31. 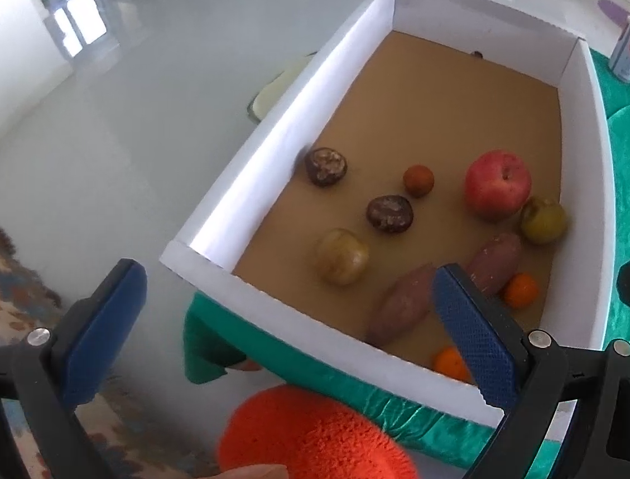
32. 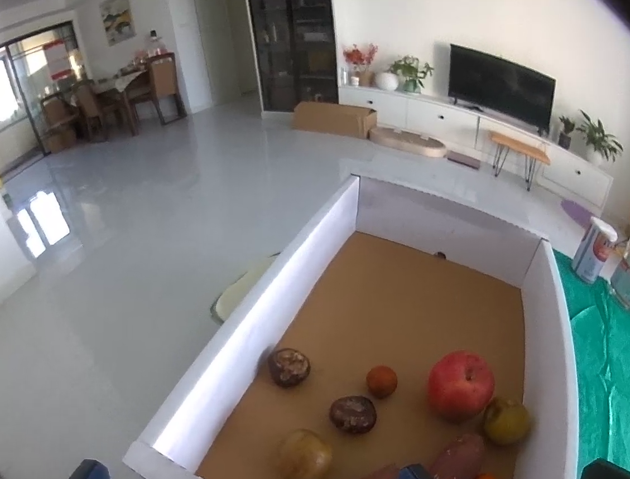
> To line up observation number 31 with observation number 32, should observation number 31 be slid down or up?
down
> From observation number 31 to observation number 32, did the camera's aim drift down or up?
up
